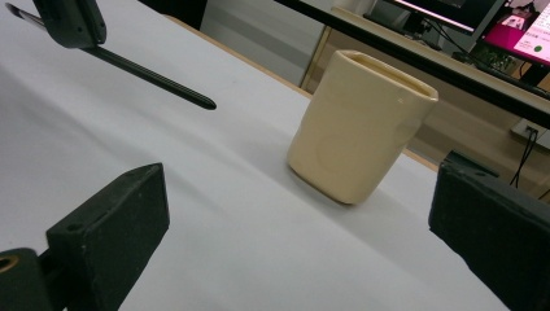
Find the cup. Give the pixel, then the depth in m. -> (359, 122), 0.205 m
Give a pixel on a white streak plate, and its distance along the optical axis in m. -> Not visible.
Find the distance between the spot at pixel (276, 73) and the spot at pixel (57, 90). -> 1.418 m.
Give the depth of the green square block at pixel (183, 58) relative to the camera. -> Not in this picture.
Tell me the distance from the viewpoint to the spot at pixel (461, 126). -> 1.214 m.
